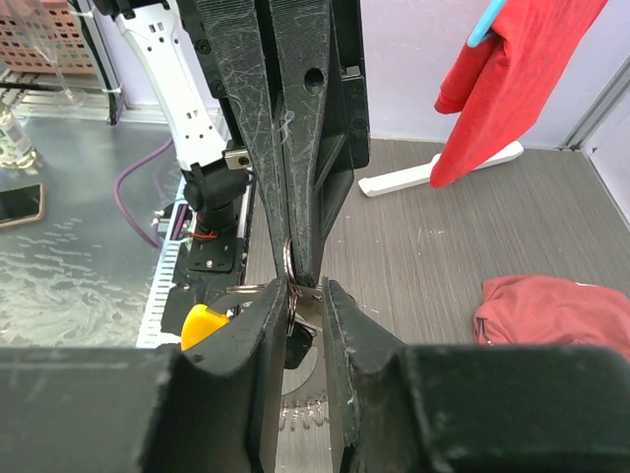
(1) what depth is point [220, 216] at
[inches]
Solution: 23.6
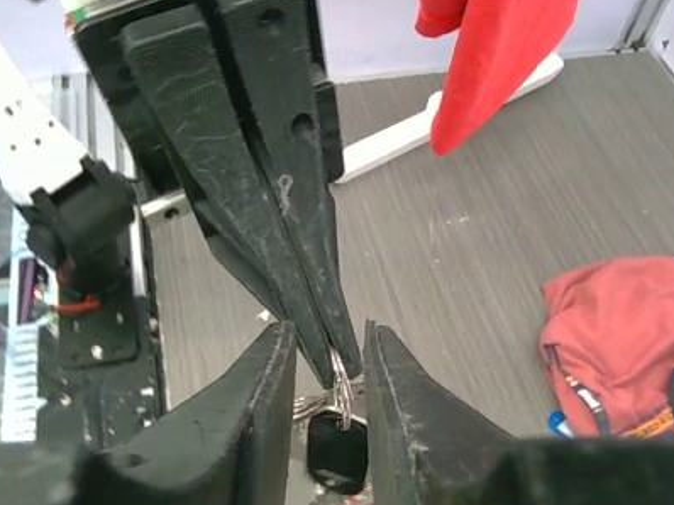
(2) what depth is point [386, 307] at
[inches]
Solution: 25.7
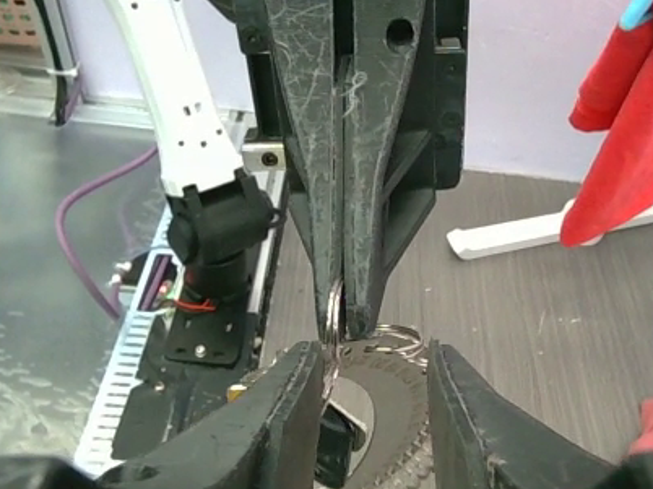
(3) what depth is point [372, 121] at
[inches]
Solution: 6.7
